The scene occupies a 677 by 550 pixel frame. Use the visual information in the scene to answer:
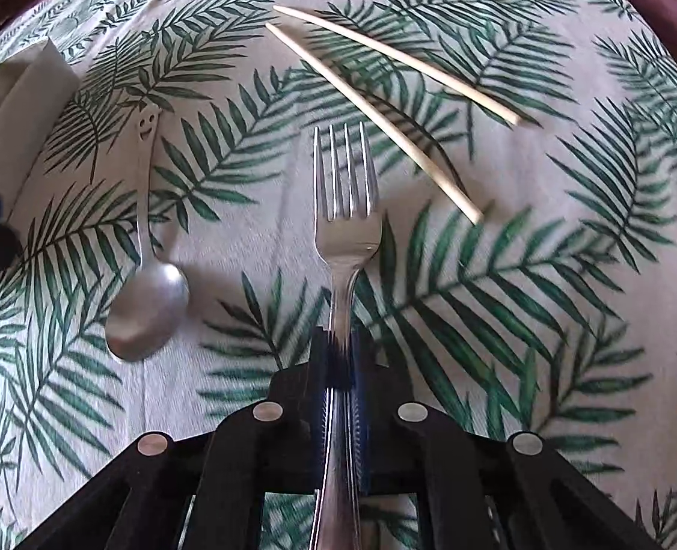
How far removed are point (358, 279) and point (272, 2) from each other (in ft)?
0.766

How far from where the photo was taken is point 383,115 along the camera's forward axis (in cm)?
16.8

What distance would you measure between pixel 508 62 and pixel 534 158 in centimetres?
7.6

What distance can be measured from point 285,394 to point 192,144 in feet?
0.477

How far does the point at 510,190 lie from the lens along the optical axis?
14.6cm

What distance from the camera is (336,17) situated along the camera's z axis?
206 millimetres

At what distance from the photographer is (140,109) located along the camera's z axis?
19.6 cm

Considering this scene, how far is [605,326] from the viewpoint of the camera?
4.74 inches

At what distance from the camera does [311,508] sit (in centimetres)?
11.2

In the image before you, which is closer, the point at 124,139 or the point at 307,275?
the point at 307,275

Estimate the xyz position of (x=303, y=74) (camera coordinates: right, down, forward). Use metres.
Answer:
(-0.020, -0.112, 0.186)

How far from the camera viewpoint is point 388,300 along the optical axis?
136 mm

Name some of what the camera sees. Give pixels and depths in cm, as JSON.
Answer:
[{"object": "leaf-print cloth", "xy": [581, 264], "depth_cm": 13.0}, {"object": "metal fork", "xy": [344, 216], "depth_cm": 14.8}]

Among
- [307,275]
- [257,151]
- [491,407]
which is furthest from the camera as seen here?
[257,151]

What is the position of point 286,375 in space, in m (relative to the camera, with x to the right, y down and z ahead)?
(-0.014, 0.028, 0.099)

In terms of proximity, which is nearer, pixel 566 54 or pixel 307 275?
pixel 307 275

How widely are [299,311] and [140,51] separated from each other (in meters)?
0.253

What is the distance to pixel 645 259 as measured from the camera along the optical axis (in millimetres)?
126
